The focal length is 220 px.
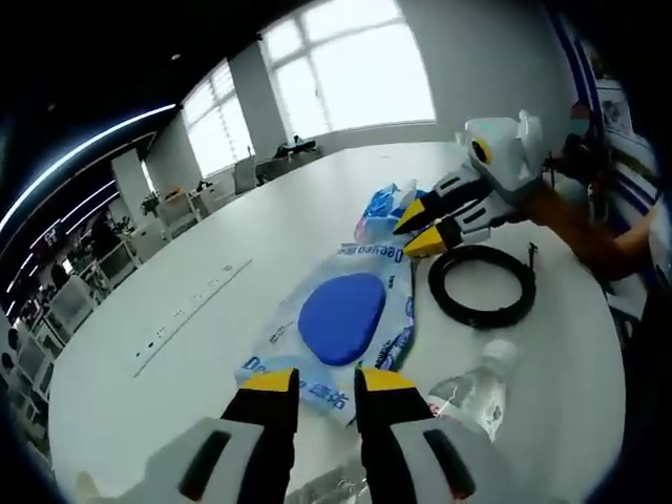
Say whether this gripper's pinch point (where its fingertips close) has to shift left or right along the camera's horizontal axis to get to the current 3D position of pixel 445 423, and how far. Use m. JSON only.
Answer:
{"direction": "right", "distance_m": 0.040}

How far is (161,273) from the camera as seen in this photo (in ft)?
1.560

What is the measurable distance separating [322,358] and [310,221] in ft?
1.129

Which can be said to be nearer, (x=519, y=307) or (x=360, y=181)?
(x=519, y=307)

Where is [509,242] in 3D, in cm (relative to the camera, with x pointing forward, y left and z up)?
(25.5, -26.8, 3.6)

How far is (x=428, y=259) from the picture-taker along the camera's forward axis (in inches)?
10.67

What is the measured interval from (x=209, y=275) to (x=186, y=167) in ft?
15.138

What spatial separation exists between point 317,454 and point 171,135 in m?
5.344

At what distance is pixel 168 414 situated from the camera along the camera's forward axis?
0.152m

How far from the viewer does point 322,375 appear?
0.159 m

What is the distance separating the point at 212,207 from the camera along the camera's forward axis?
264.2 centimetres

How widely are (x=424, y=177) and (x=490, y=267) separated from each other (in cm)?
43.5

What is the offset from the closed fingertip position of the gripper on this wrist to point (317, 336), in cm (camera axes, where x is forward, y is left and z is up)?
(6.5, 1.0, -1.2)

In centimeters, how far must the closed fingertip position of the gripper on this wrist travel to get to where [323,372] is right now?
5.1

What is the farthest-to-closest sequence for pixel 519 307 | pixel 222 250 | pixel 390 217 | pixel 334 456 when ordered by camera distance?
pixel 222 250 → pixel 390 217 → pixel 519 307 → pixel 334 456

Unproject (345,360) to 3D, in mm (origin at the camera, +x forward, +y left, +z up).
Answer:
(170, -12, -77)

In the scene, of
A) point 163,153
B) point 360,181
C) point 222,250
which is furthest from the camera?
point 163,153

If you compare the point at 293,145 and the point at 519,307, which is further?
the point at 293,145

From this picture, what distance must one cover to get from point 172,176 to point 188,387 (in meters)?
5.316

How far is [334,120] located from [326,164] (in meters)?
1.325

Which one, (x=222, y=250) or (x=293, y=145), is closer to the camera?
(x=222, y=250)

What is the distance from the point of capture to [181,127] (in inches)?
116.64

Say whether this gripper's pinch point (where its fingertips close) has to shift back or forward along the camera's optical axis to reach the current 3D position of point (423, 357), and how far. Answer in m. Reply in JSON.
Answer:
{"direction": "forward", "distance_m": 0.043}

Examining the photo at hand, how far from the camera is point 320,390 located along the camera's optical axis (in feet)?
0.483

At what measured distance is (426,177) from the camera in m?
0.566

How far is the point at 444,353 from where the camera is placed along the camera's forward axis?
0.164 m

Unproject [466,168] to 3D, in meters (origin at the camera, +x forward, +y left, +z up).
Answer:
(0.213, -0.162, 0.117)
